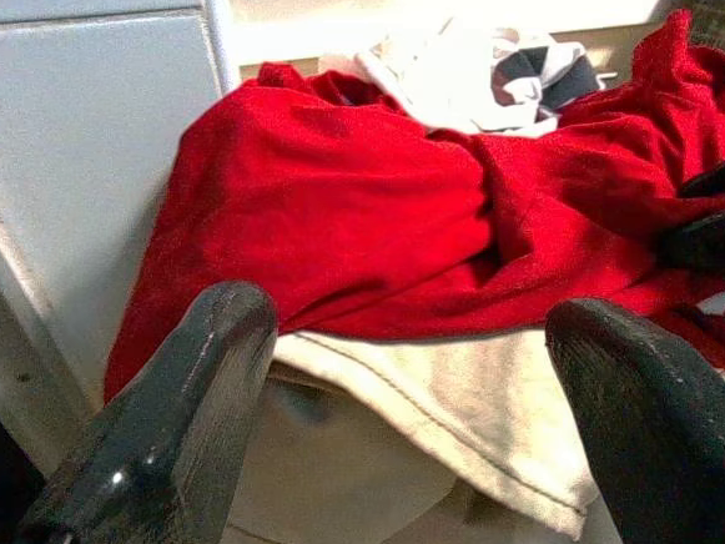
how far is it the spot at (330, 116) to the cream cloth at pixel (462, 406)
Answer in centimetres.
13.4 cm
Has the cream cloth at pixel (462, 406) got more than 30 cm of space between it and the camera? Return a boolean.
false
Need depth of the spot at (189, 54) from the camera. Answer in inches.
10.0 in
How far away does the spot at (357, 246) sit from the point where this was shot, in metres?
0.197 m
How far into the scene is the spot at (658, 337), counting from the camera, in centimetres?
7.6 cm
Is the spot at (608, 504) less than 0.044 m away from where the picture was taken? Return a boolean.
false
